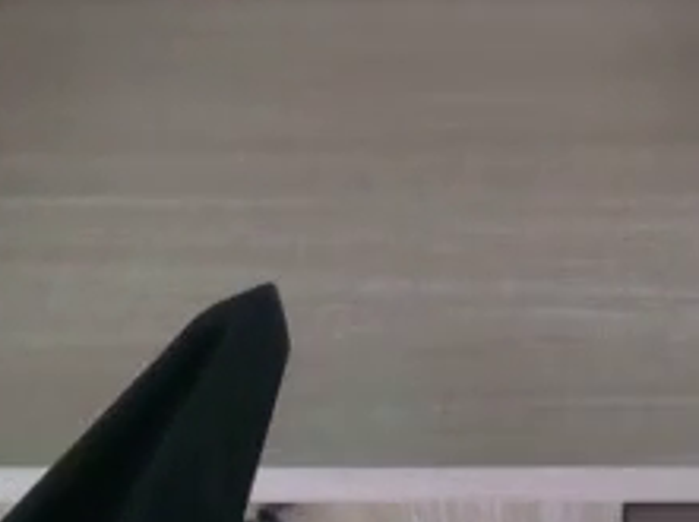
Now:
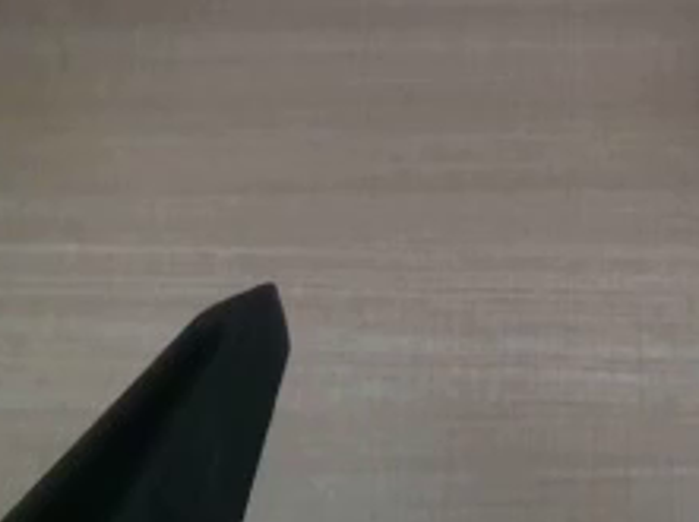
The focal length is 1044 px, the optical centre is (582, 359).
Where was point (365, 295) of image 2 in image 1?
[367, 243]
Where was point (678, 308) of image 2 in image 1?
[664, 252]
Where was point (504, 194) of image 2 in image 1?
[499, 150]
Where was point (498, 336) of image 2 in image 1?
[493, 279]
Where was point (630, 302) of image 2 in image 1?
[619, 247]
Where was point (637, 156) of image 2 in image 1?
[625, 114]
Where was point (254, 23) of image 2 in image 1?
out of view
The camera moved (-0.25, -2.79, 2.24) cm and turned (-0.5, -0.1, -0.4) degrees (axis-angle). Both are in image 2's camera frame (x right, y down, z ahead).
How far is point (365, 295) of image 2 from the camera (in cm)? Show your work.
Match in image 1: (367, 243)
Lens distortion: small
Corrected for the turn = (367, 243) rotated by (0.5, 0.1, 0.4) degrees = (370, 232)
Disparity in y = 232 - 295 = -63 px
Pixels from centre = 232 - 359 = -127 px
Depth = (focal length · move down - pixels from centre · move ahead) / disparity = (1044 · (-2.79) - (-127) · 2.24) / (-63) = (-2912.76 - (-284.48)) / (-63) = -2628.28 / (-63) = 41.7 cm
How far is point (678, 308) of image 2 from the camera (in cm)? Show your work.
Match in image 1: (664, 252)
Lens distortion: small
Corrected for the turn = (664, 252) rotated by (0.5, 0.1, 0.4) degrees = (667, 243)
Disparity in y = 243 - 308 = -65 px
Pixels from centre = 243 - 359 = -116 px
Depth = (focal length · move down - pixels from centre · move ahead) / disparity = (1044 · (-2.79) - (-116) · 2.24) / (-65) = (-2912.76 - (-259.84)) / (-65) = -2652.92 / (-65) = 40.8 cm
